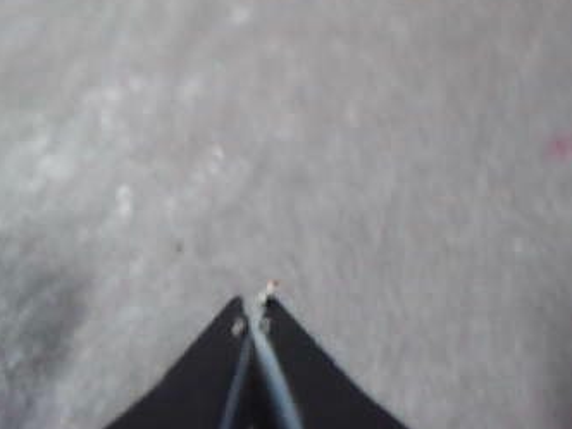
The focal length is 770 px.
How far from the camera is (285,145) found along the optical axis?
35.0 cm

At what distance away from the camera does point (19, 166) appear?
460 millimetres

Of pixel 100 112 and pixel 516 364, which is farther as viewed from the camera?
pixel 100 112

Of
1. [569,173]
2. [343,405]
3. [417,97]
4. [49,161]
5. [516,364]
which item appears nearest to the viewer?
[343,405]

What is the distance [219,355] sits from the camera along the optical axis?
0.106 meters

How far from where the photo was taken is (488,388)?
22.8 cm

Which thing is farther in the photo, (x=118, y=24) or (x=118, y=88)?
(x=118, y=24)

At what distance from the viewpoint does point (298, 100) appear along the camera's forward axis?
36.8 cm

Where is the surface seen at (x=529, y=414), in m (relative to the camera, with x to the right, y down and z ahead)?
(0.066, 0.054, 0.218)

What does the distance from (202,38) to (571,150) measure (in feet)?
0.833

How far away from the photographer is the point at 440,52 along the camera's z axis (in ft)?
1.120

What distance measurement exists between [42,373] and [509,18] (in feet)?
0.812

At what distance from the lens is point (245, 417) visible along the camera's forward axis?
0.113m

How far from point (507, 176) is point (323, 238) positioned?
7.1 centimetres

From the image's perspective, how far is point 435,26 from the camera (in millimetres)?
356

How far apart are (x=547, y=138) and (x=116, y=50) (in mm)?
317

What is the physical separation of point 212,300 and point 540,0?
0.187m

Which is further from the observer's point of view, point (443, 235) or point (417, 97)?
point (417, 97)

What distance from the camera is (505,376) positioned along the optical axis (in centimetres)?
22.7

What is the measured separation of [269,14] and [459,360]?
0.864 feet

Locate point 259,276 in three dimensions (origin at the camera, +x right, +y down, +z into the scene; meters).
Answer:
(-0.010, 0.024, 0.301)

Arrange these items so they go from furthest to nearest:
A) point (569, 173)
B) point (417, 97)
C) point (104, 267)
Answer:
1. point (104, 267)
2. point (417, 97)
3. point (569, 173)

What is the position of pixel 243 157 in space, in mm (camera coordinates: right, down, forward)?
(-20, -26, 358)
